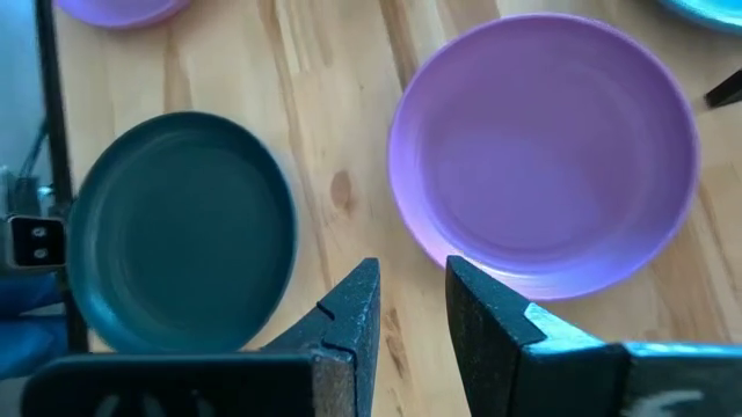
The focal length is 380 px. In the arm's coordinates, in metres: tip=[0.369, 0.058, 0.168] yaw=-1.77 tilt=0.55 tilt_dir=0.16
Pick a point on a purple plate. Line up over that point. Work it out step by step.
Purple plate: pixel (545, 184)
Going straight down, the gripper lands at: (443, 268)
Error right in the picture: about 0.074 m
Error up in the picture: about 0.061 m
Picture right, in the arm's axes = (cos(yaw), sin(yaw)) = (cos(-1.77), sin(-1.77)) = (-0.198, -0.980)
Picture up, in the arm's axes = (-sin(yaw), cos(yaw)) = (0.980, -0.198)
Move = error right * picture right + error up * picture up = 0.074 * (-0.198, -0.980) + 0.061 * (0.980, -0.198) = (0.045, -0.085) m
Target = tip + move = (0.369, 0.058) + (0.045, -0.085) = (0.414, -0.027) m
Distance to move = sqrt(0.045^2 + (-0.085)^2) = 0.096 m
Lined up already (within 0.02 m)? 0.096 >= 0.02, so no
